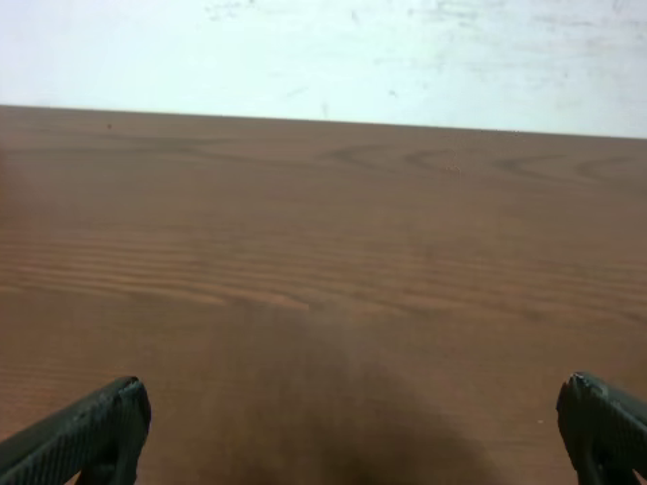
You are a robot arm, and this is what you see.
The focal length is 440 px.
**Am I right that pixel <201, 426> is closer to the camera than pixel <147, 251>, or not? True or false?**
True

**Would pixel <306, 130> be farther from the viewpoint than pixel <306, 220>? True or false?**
True

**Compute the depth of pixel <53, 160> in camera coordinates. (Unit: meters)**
0.514

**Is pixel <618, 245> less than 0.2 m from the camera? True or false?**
False

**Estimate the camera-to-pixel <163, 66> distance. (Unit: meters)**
0.590

